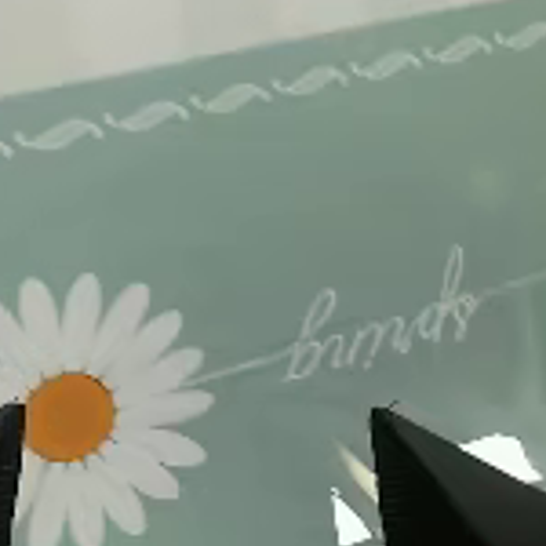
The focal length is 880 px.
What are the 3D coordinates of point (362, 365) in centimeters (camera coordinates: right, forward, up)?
(4.0, 39.5, -4.2)

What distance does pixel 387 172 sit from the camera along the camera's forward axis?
1.266ft

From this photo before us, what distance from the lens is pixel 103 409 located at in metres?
0.354

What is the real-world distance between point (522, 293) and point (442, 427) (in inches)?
2.90

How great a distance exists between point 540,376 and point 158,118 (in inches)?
8.82

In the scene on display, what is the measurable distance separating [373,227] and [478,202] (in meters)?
0.054

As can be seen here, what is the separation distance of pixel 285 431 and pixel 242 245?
0.282 feet

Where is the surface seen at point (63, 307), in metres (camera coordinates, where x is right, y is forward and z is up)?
(-0.083, 0.342, -0.014)

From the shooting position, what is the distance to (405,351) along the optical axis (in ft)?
1.320

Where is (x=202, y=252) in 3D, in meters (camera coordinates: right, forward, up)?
(-0.029, 0.360, 0.008)

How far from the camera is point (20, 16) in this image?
0.322 metres

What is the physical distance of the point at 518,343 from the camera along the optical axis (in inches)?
16.70

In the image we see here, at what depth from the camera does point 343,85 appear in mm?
372

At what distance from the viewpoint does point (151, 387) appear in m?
0.360

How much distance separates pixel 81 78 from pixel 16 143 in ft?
0.117

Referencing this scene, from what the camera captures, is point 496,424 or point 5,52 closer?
point 5,52

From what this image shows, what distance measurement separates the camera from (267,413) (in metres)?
0.382

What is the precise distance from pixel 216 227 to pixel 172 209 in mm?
20

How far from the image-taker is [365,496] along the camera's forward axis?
406 millimetres
